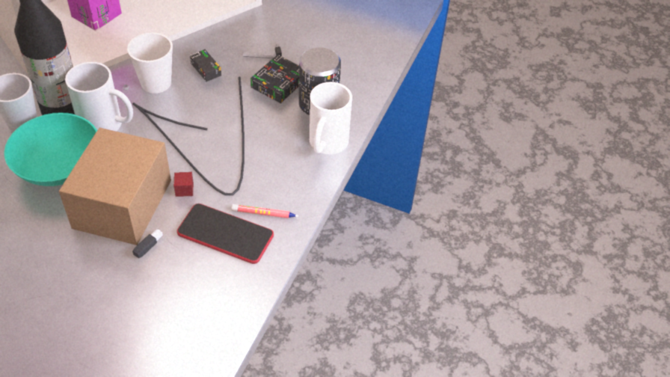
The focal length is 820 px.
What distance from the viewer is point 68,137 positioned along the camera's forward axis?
1426mm

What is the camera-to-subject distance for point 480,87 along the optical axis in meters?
2.656

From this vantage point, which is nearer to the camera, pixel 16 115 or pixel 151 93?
pixel 16 115

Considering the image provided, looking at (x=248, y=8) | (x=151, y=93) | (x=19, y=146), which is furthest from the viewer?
(x=248, y=8)

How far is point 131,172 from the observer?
1274mm

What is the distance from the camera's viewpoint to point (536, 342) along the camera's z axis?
2065mm

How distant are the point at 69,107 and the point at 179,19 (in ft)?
1.040

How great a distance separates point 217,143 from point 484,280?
1.001 metres

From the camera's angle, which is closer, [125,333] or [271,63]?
[125,333]

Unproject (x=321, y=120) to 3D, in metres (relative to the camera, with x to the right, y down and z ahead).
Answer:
(-0.022, -0.113, 1.367)

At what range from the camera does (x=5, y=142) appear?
143.1 cm

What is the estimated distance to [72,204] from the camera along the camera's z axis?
4.142 feet

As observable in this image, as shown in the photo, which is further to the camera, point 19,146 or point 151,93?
point 151,93

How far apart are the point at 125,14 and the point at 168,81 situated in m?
0.224

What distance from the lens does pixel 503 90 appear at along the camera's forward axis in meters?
2.649

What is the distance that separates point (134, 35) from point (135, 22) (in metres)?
0.041

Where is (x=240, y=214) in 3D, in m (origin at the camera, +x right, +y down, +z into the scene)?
(-0.156, 0.043, 1.352)

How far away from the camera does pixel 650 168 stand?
2.459 m

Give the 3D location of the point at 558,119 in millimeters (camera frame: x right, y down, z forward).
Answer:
(705, -218, 2576)

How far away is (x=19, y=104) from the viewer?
4.522ft

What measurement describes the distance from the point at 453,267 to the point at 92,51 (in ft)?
3.649

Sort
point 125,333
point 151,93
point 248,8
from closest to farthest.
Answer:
point 125,333 < point 151,93 < point 248,8

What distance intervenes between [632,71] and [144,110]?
1.846 m
